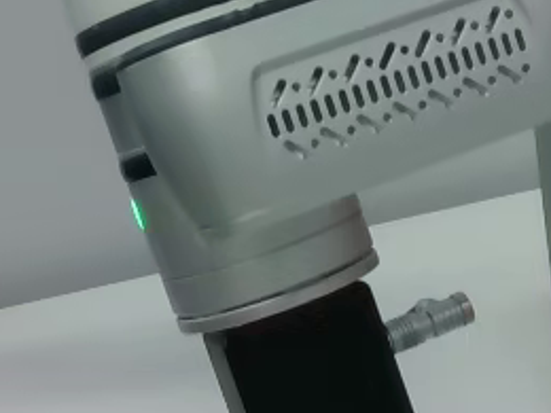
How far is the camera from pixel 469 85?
0.327 m

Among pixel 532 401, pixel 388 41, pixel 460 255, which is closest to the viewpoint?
pixel 388 41

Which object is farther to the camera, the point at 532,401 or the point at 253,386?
the point at 532,401

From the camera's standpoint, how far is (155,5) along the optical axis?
13.30 inches

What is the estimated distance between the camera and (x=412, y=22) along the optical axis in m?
0.318

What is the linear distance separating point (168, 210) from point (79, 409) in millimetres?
329

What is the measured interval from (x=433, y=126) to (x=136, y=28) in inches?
3.26

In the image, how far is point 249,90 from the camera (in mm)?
312

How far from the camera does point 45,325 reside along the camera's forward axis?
2.469 feet

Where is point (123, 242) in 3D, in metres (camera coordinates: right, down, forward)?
(-0.099, 0.023, 0.834)

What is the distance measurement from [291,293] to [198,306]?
2.6cm

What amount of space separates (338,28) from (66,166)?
1.701 ft

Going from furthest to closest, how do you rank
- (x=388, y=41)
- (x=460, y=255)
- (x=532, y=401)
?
(x=460, y=255)
(x=532, y=401)
(x=388, y=41)

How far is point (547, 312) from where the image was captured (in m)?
0.671

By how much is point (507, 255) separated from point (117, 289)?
9.35 inches

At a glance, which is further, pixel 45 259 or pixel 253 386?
pixel 45 259

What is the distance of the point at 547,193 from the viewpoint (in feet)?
1.507

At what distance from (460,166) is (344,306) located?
54.2 centimetres

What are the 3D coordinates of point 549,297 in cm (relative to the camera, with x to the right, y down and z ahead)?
(14.6, 4.9, 68.8)

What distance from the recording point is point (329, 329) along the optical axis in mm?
341

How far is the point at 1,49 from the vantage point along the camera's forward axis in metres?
0.780

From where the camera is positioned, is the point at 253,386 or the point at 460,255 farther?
the point at 460,255

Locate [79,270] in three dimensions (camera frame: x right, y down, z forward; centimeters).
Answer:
(-12.7, 4.1, 83.3)
